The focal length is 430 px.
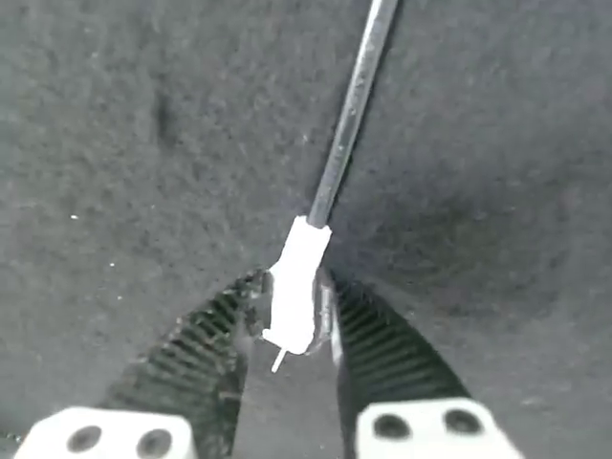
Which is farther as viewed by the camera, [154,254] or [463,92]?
[154,254]

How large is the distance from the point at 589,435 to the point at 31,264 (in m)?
0.20

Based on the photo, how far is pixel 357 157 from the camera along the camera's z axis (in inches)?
3.87

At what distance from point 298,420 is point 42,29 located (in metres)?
0.16

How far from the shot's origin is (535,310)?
122 mm

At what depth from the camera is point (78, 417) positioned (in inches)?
3.08

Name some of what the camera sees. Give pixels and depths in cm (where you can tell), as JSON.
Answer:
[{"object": "white plug", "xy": [298, 288], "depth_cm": 12.1}, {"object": "cord", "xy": [349, 125]}]

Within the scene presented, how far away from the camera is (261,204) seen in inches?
4.31

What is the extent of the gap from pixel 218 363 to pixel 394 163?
59 millimetres

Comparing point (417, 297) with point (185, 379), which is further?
point (417, 297)

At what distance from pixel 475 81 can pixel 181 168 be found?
0.07 m

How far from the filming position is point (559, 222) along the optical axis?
103 mm

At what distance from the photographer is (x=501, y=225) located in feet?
0.35

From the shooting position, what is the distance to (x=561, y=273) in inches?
4.45

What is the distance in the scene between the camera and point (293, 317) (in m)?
0.13

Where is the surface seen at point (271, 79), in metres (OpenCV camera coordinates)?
(-0.009, -0.031, 0.089)

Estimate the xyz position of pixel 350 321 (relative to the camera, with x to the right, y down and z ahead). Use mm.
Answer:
(8, 22, 106)
